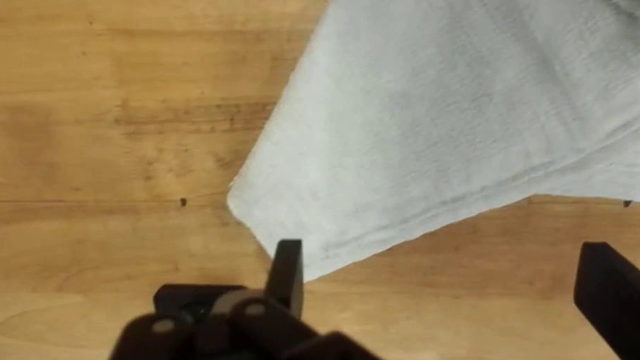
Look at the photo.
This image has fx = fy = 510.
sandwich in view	No.
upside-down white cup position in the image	Not found.
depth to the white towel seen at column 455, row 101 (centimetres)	31.2
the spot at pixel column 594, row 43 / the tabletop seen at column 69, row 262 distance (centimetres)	38.9
